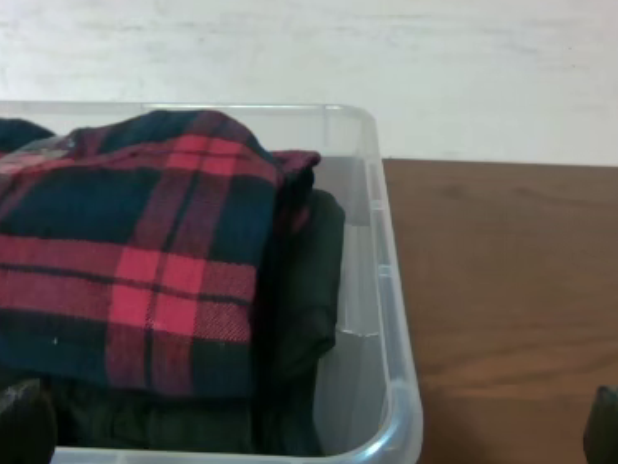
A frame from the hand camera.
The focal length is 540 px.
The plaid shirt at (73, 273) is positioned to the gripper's left.
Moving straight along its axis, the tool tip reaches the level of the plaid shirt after 85mm.
